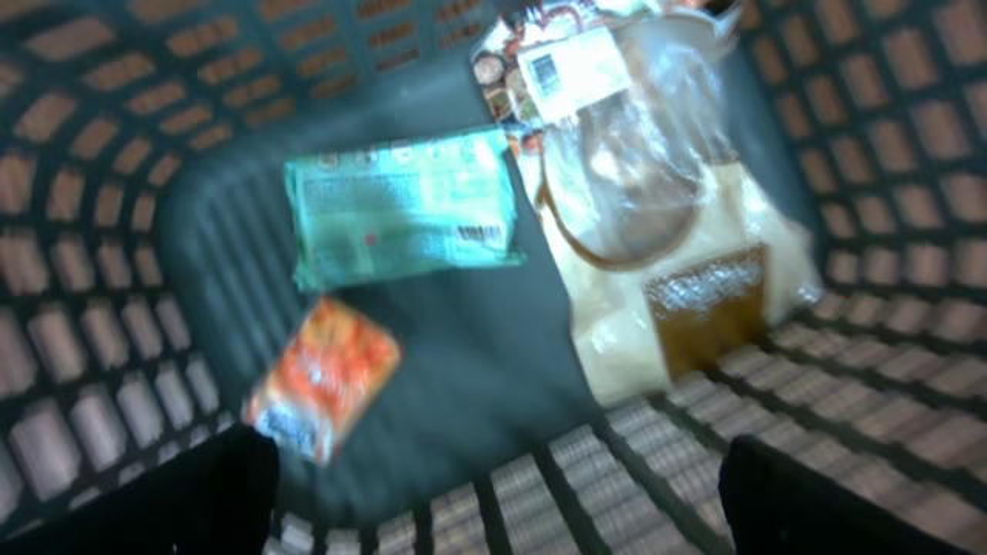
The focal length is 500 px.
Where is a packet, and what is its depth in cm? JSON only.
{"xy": [320, 386], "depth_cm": 25.9}
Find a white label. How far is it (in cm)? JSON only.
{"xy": [574, 70], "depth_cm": 26.8}
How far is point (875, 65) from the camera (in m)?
0.234
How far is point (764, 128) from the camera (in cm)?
30.3
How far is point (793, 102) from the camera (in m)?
0.283
